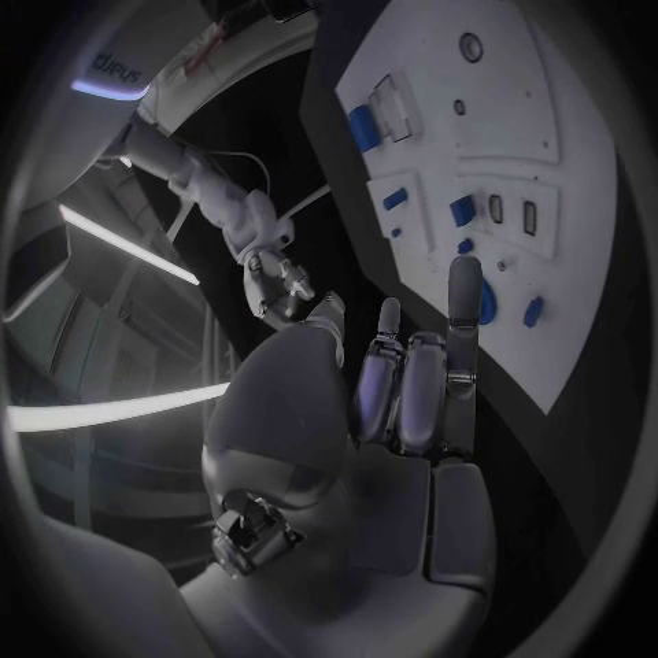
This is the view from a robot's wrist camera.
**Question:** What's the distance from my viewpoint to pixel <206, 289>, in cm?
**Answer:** 106.7

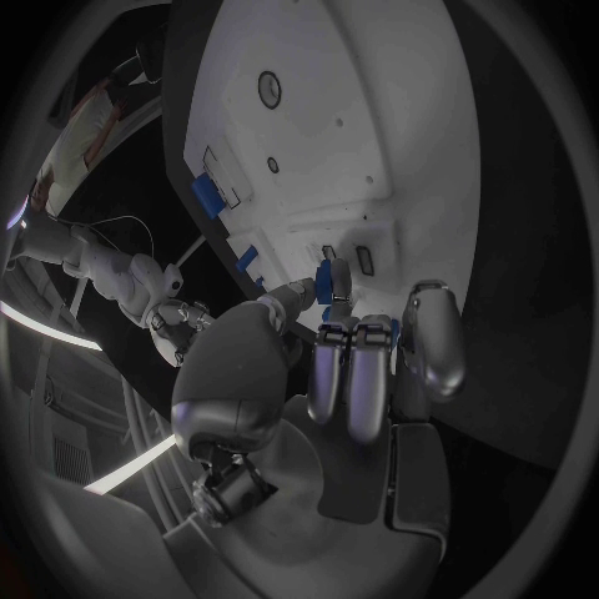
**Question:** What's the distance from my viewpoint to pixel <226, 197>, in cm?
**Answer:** 19.5

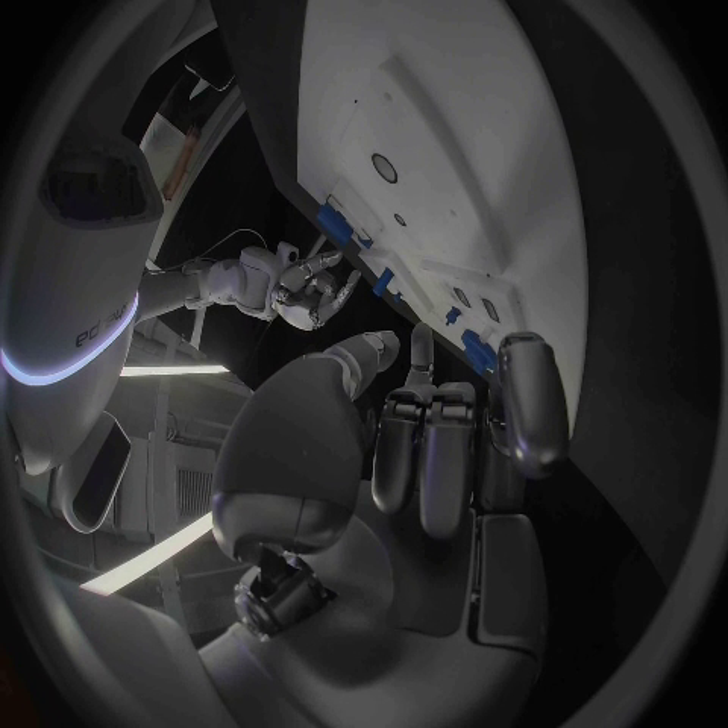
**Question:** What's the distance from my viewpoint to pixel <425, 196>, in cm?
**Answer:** 11.1

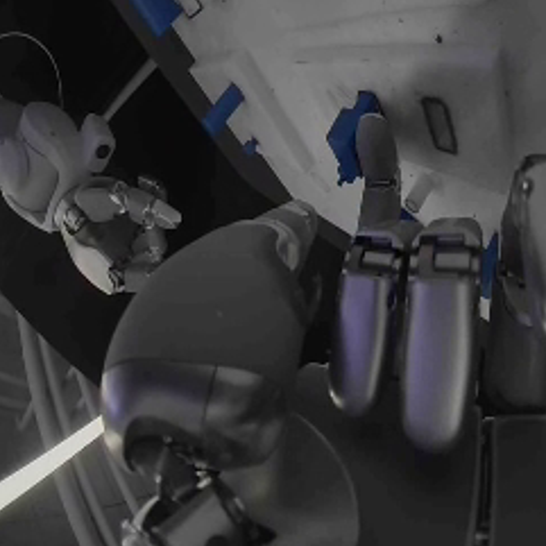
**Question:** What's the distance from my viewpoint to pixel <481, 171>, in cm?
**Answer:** 10.1

